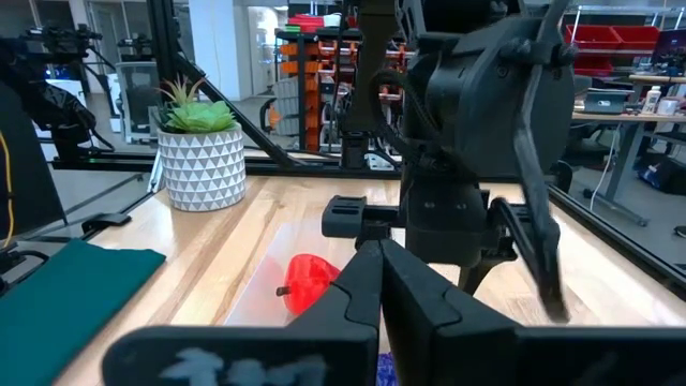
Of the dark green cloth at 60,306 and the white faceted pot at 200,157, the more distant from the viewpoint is the white faceted pot.
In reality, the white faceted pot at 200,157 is 12.3 centimeters wide.
